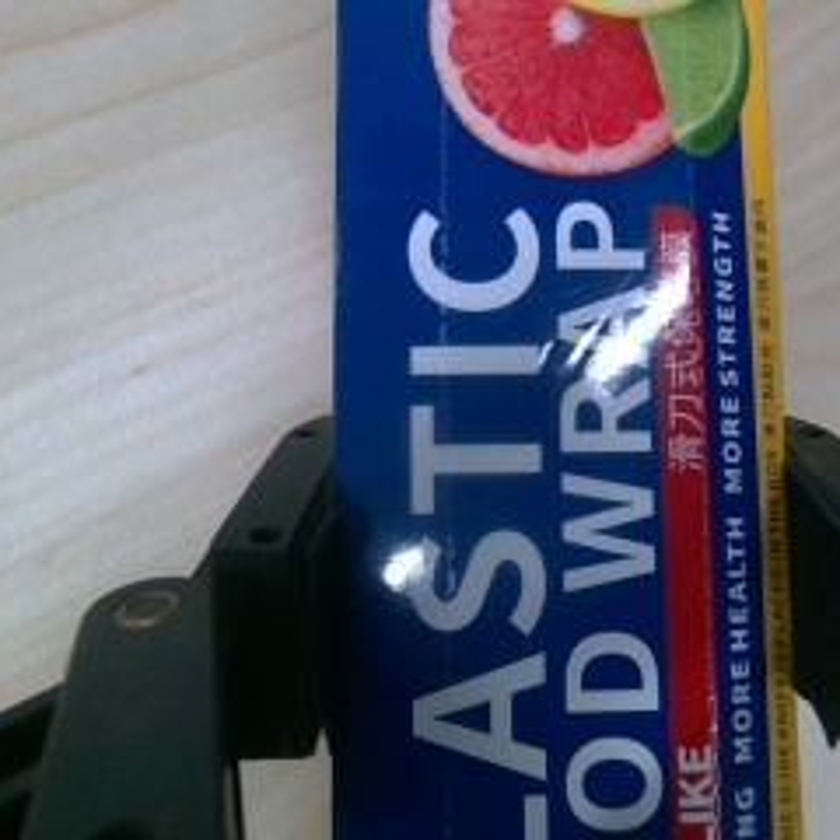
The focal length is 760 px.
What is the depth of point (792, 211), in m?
0.168
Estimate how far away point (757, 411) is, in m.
0.086
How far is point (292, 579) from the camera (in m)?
0.070
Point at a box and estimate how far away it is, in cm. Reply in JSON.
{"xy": [565, 701], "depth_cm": 8.0}
